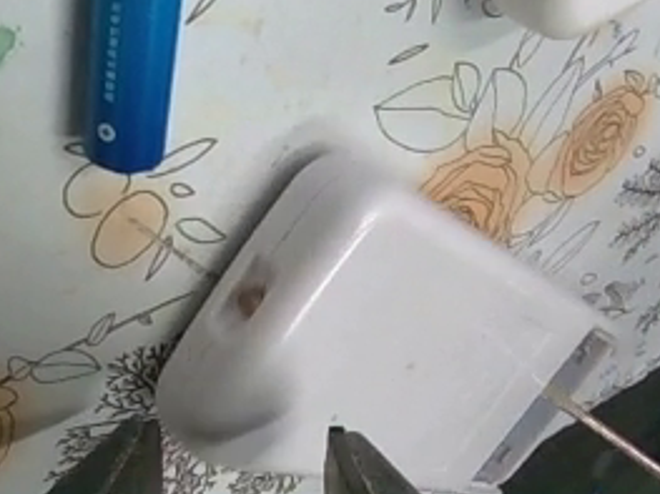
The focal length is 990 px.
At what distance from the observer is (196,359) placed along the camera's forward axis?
0.15 meters

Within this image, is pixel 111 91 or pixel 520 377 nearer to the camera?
pixel 111 91

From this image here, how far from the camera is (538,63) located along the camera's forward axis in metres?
0.18

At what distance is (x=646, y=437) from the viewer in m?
0.38

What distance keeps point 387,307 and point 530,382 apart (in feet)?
0.22

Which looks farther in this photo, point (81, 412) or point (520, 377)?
point (520, 377)

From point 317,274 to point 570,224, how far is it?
0.10 m

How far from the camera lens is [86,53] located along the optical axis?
118 millimetres

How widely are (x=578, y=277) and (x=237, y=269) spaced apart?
0.12 m

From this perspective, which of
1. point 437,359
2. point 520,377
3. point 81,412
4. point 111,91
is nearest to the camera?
point 111,91

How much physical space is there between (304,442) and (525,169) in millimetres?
73

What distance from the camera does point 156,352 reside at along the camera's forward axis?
157 millimetres

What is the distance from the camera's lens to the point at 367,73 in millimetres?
154

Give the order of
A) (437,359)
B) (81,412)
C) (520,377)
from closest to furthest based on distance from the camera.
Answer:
(81,412)
(437,359)
(520,377)

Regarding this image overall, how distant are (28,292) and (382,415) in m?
0.07

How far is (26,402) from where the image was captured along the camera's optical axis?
0.14 metres

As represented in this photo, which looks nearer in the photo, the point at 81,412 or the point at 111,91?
the point at 111,91

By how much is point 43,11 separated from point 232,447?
7.8 cm

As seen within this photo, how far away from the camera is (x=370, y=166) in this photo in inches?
5.98

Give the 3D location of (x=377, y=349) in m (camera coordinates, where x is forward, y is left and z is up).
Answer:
(0.166, -0.008, -0.018)

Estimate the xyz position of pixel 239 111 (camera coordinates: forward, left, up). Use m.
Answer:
(0.140, 0.013, 0.019)

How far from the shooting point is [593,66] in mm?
195

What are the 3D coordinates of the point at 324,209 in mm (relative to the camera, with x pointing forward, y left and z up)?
(148, 1, 5)
